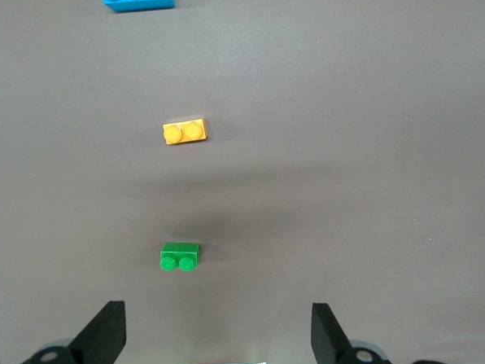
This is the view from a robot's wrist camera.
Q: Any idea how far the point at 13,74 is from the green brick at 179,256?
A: about 39.0 centimeters
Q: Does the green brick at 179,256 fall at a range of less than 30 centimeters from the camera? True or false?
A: false
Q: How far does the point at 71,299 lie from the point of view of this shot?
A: about 59.0 centimeters
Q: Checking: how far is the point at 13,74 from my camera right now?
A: about 49.1 centimeters
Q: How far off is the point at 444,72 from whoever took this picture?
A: about 51.9 centimeters
